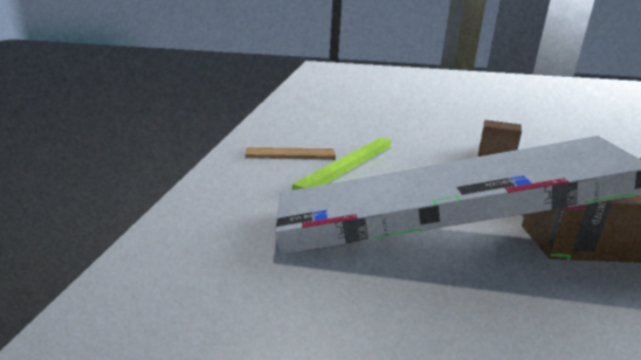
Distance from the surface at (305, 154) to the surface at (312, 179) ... 6.8 centimetres
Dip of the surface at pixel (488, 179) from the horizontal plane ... 14 deg
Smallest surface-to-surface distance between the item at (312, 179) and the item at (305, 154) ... 1.2 centimetres
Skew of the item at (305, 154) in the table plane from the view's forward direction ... 85 deg
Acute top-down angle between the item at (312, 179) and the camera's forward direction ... 32 deg
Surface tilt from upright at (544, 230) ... 0 deg
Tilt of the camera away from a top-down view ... 67 deg
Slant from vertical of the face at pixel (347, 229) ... 0 deg
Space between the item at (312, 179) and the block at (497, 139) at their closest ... 8.6 centimetres
